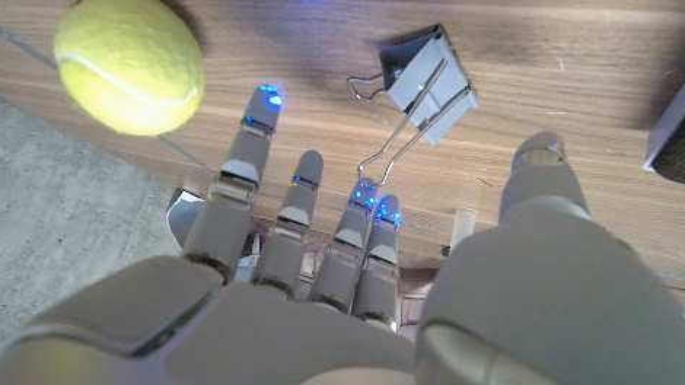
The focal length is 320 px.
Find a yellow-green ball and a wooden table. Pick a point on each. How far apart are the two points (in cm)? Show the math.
Yellow-green ball: pixel (130, 60), depth ≈ 14.8 cm
Wooden table: pixel (580, 26), depth ≈ 12.6 cm
Difference across the image ≈ 19.1 cm
Depth difference = 14.8 - 12.6 = 2.2 cm
Straight-line distance = √(difference across the image² + depth difference²) = √(19.1² + 2.2²) = 19.2 cm
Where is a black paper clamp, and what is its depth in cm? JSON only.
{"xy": [429, 76], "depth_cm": 15.8}
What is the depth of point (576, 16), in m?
0.12
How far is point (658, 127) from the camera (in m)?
0.15
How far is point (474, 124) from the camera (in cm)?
20.4
